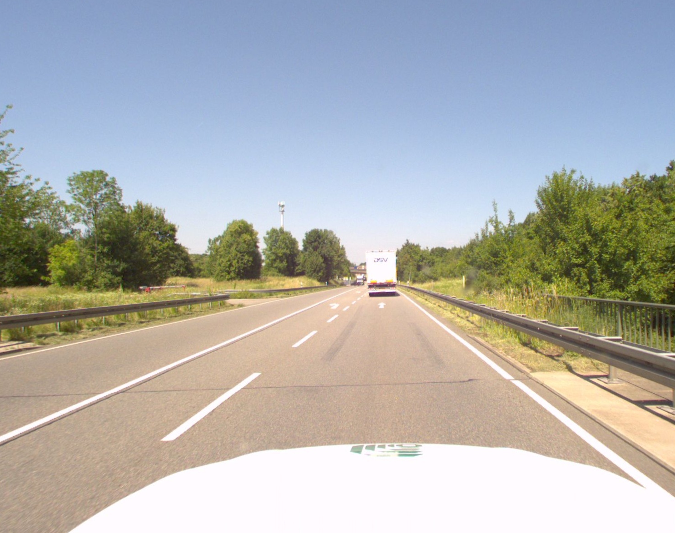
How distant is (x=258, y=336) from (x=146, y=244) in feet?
133

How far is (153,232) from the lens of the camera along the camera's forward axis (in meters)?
48.7

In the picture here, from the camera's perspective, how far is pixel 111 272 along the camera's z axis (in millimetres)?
43048

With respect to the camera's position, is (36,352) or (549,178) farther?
(549,178)

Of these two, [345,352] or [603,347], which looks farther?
[345,352]

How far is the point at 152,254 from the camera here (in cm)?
4913

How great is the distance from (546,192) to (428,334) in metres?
9.44

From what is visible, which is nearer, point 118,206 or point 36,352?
point 36,352

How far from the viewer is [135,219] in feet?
161

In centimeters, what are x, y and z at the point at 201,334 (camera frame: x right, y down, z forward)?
(-387, 196, 1315)

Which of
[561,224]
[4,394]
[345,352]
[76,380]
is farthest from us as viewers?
[561,224]

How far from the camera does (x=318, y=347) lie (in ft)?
32.4

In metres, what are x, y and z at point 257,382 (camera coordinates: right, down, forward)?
(-1.16, 1.71, 6.70)

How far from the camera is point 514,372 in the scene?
673cm

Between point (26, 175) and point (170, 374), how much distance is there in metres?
13.3

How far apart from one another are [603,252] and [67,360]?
54.6 ft

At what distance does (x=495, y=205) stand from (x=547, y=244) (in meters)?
9.36

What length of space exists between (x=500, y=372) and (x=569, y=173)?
41.2 ft

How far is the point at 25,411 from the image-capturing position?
559 cm

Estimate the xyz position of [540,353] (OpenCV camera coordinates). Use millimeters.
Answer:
(3658, 1538, 7521)

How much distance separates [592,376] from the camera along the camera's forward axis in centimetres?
598

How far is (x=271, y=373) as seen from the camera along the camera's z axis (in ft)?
23.7

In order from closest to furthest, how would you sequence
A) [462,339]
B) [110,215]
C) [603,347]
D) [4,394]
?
[603,347] → [4,394] → [462,339] → [110,215]
